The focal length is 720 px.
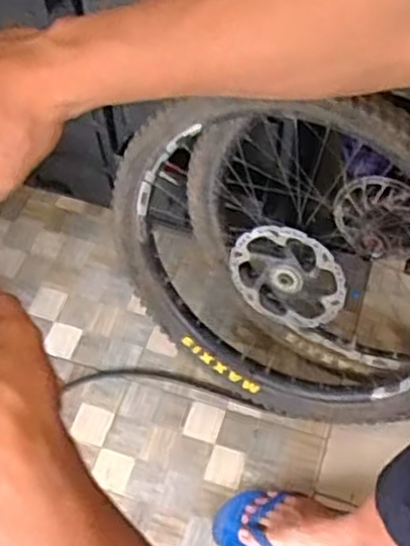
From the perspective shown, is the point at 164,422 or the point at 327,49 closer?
the point at 327,49

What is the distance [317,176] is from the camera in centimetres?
120.0

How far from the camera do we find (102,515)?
364 mm

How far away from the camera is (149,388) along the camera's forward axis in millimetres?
1458

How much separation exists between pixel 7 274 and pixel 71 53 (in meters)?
1.269

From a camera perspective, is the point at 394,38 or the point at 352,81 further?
the point at 352,81

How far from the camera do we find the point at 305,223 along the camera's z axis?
4.149 feet

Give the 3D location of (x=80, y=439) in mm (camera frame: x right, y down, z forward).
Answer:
(-228, 304, 1434)

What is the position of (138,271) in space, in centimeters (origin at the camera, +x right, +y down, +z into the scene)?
(-11.9, -0.5, 135.2)

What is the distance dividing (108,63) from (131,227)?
2.965 ft

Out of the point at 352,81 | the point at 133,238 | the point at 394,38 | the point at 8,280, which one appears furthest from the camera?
the point at 8,280

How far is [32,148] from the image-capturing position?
1.471ft

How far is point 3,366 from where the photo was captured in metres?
0.407

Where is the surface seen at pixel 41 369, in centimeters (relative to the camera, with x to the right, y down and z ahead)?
(-8.8, 5.1, 41.6)

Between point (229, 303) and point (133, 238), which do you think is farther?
point (229, 303)

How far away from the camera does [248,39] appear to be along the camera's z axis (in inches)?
14.21

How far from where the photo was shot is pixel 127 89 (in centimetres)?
41.7

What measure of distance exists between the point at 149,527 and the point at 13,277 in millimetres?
608

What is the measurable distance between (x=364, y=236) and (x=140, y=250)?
15.90 inches

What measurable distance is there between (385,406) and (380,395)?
2.6 cm

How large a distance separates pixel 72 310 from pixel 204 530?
1.676ft

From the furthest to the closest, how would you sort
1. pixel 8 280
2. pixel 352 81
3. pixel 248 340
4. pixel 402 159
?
1. pixel 8 280
2. pixel 248 340
3. pixel 402 159
4. pixel 352 81

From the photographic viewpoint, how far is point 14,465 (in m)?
0.377
